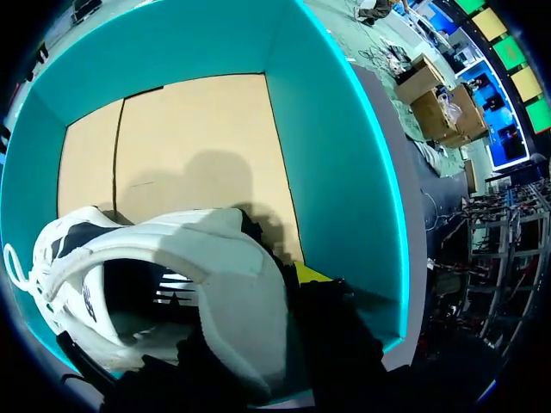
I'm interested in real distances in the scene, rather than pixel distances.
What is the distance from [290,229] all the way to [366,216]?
0.112m

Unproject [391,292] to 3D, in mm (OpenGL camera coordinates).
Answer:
(60, -49, -74)

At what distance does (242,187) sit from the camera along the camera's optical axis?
0.621ft

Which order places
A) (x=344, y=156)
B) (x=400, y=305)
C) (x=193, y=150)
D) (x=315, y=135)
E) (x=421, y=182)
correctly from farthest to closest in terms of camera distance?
(x=421, y=182), (x=193, y=150), (x=315, y=135), (x=344, y=156), (x=400, y=305)

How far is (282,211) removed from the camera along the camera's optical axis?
0.196 m

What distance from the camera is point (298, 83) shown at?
134 millimetres

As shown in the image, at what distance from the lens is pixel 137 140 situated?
6.45 inches

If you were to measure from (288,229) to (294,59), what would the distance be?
0.564ft

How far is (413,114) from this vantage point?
1495 mm

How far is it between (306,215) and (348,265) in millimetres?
67

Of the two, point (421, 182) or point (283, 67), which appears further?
point (421, 182)

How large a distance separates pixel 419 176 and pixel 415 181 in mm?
1596

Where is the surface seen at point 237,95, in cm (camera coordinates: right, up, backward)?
(-5.1, 13.0, -20.2)

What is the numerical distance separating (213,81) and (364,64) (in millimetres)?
2119

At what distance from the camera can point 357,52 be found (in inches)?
58.03

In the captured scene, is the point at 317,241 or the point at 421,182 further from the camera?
the point at 421,182

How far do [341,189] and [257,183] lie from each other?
0.103 meters

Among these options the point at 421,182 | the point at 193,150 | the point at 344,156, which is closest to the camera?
the point at 344,156

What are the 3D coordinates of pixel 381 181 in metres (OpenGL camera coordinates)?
(0.050, 0.008, -0.077)

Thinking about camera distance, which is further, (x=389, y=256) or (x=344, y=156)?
(x=344, y=156)

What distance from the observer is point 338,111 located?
0.316 feet

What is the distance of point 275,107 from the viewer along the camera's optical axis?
20.0 cm

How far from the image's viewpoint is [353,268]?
0.354 feet
